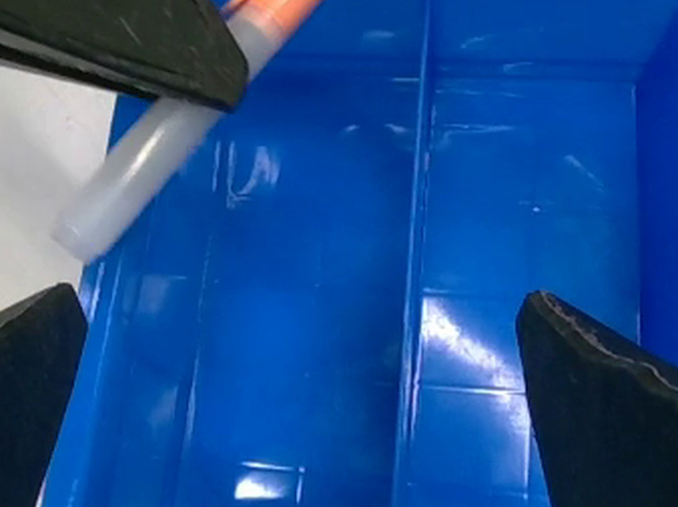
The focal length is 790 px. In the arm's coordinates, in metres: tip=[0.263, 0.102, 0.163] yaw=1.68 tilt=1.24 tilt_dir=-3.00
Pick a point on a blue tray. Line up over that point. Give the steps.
Blue tray: pixel (275, 411)
Where the gripper would land: (355, 404)
Gap right in the image ≈ -0.028 m
Gap up in the image ≈ -0.002 m
Image right, in the arm's axes = (cos(yaw), sin(yaw)) = (cos(1.68), sin(1.68)) = (-0.109, 0.994)
Image up, in the arm's axes = (-sin(yaw), cos(yaw)) = (-0.994, -0.109)
Move = gap right × image right + gap up × image up = -0.028 × (-0.109, 0.994) + (-0.002) × (-0.994, -0.109) = (0.005, -0.028) m
New position = tip + move = (0.263, 0.102) + (0.005, -0.028) = (0.268, 0.074) m
Distance to move = √(0.005² + (-0.028)²) = 0.028 m
Lined up before moving (within 0.02 m)? 0.028 ≥ 0.02, so no
